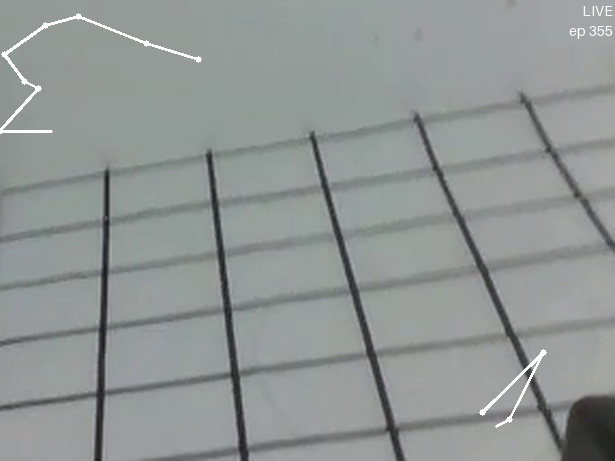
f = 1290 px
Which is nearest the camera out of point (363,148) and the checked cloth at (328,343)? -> The checked cloth at (328,343).
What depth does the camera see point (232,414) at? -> 0.447m.
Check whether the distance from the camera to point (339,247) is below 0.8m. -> Yes.
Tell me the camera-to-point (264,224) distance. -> 0.553m.
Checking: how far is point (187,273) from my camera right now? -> 0.526m.
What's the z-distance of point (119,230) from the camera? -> 0.562m.
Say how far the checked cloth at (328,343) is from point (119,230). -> 0.131m.
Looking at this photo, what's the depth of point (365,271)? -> 0.512m.
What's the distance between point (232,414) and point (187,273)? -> 0.094m.
